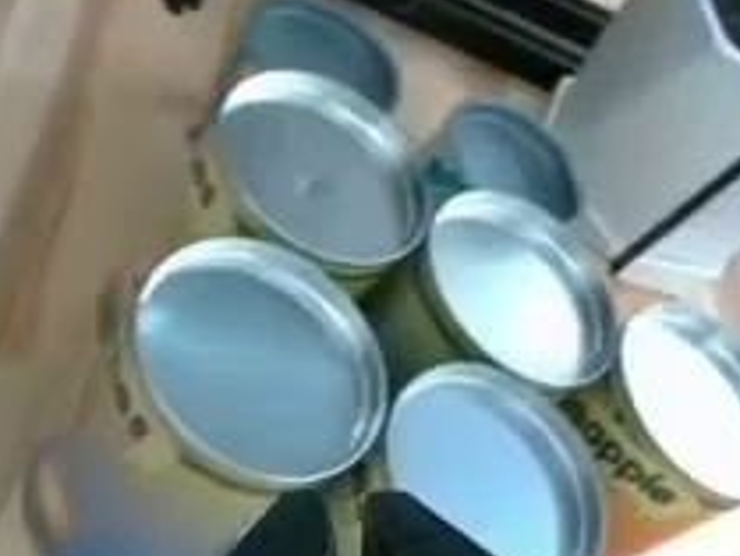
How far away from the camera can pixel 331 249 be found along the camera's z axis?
309 millimetres

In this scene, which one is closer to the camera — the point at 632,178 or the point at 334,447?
the point at 334,447

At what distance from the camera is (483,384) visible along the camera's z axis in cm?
31.0

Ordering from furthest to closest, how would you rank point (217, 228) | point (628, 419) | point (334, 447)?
point (628, 419)
point (217, 228)
point (334, 447)

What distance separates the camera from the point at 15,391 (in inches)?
15.30

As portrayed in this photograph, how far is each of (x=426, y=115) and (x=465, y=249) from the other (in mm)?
262

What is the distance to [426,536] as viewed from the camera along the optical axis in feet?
0.307

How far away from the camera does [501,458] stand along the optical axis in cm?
30.0

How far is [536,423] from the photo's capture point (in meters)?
0.312

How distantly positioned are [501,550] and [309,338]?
70 mm

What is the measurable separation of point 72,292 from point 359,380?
0.172 meters

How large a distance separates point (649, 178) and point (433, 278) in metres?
0.253

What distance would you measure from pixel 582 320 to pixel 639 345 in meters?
0.020

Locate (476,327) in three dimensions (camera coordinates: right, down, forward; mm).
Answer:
(28, 14, 323)

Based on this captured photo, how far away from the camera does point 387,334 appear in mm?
331

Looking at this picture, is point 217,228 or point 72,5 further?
point 72,5

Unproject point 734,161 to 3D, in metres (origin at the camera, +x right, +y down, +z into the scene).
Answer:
(0.156, -0.050, 0.523)

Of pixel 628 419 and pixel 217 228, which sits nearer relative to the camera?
pixel 217 228

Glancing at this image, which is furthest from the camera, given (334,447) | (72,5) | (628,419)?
(72,5)

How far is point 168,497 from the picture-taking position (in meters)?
0.268

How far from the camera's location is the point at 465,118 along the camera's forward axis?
17.30 inches

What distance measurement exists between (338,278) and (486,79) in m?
0.352

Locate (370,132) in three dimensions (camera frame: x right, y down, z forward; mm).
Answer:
(-1, -42, 342)
